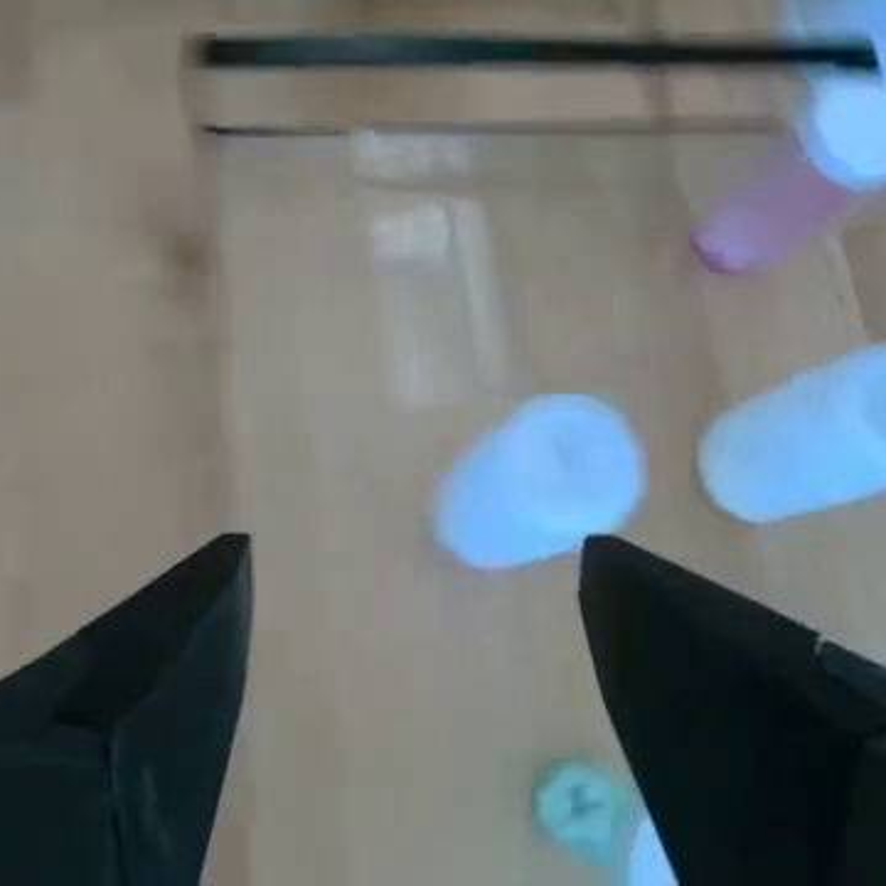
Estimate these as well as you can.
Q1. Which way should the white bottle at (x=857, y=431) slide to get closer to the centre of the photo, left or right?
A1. left

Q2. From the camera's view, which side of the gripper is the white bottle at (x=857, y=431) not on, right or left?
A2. left

